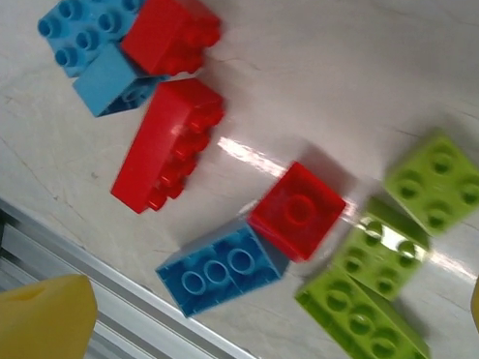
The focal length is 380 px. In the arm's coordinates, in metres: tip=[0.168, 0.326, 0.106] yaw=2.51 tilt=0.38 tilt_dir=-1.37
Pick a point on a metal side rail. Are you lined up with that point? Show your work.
Metal side rail: at (143, 339)
Going straight down, the gripper lands at: (332, 191)
Error right in the image ≈ -0.124 m
Error up in the image ≈ -0.118 m
Image right, in the arm's axes = (cos(yaw), sin(yaw)) = (cos(2.51), sin(2.51)) = (-0.807, 0.590)
Image up, in the arm's axes = (-sin(yaw), cos(yaw)) = (-0.590, -0.807)
Move = error right * image right + error up * image up = -0.124 * (-0.807, 0.590) + (-0.118) * (-0.590, -0.807) = (0.170, 0.022) m
New position = tip + move = (0.168, 0.326) + (0.170, 0.022) = (0.338, 0.348) m
Length of the move = sqrt(0.170^2 + 0.022^2) = 0.171 m
Lined up (within 0.02 m)? 0.171 >= 0.02, so no
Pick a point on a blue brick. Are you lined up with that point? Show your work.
Blue brick: at (94, 16)
Going straight down, the gripper lands at: (332, 191)
Error right in the image ≈ -0.111 m
Error up in the image ≈ 0.080 m
Image right, in the arm's axes = (cos(yaw), sin(yaw)) = (cos(2.51), sin(2.51)) = (-0.807, 0.590)
Image up, in the arm's axes = (-sin(yaw), cos(yaw)) = (-0.590, -0.807)
Move = error right * image right + error up * image up = -0.111 * (-0.807, 0.590) + 0.080 * (-0.590, -0.807) = (0.042, -0.130) m
New position = tip + move = (0.168, 0.326) + (0.042, -0.130) = (0.210, 0.196) m
Length of the move = sqrt(0.042^2 + (-0.130)^2) = 0.137 m
Lined up (within 0.02 m)? 0.137 >= 0.02, so no
